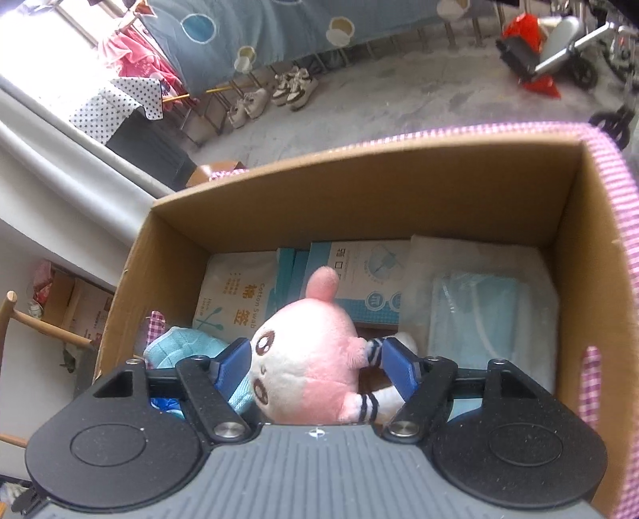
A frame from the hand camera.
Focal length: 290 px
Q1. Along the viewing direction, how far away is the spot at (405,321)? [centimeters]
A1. Depth: 20.0 cm.

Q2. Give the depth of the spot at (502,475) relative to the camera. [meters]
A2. The camera is 0.039 m from the spot at (502,475).

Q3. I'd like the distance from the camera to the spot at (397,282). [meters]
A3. That's 0.222 m.

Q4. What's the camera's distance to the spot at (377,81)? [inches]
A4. Depth: 45.4 in.

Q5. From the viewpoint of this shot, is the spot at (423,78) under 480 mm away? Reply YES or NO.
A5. NO

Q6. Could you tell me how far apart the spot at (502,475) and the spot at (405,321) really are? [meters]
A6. The distance is about 0.163 m.

